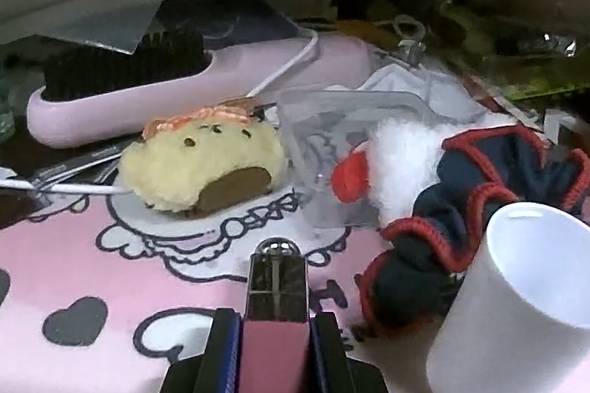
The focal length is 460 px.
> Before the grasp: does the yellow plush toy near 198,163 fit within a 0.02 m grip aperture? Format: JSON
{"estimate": false}
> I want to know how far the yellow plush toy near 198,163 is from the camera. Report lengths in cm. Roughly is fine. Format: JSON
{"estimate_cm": 16}
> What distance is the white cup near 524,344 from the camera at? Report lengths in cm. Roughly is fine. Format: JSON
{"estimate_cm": 8}
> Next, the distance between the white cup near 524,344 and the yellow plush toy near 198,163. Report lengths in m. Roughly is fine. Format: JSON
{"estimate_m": 0.12}
